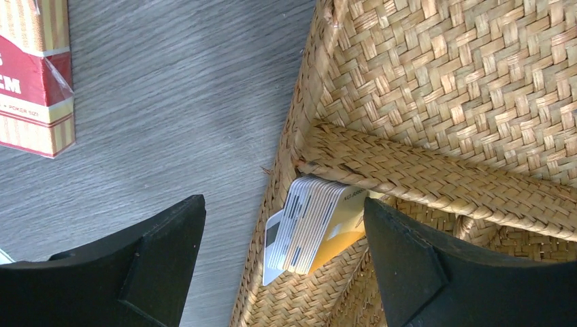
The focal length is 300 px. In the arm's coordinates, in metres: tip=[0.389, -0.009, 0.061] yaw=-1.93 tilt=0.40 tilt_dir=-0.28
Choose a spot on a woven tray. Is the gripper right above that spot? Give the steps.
Woven tray: at (431, 117)
Where the gripper would land: (282, 200)
Offset right in the picture ~ 0.086 m
Offset up in the picture ~ 0.031 m
Picture right, in the arm's axes = (cos(yaw), sin(yaw)) = (cos(-1.93), sin(-1.93)) = (-0.352, -0.936)
Picture up, in the arm's axes = (-sin(yaw), cos(yaw)) = (0.936, -0.352)
Move = offset right * picture right + offset up * picture up = 0.086 * (-0.352, -0.936) + 0.031 * (0.936, -0.352) = (-0.001, -0.091) m
Goal = tip + move = (0.389, -0.009) + (-0.001, -0.091) = (0.388, -0.100) m
Distance to move = sqrt((-0.001)**2 + (-0.091)**2) = 0.091 m
Lined up (within 0.02 m)? 0.091 >= 0.02, so no
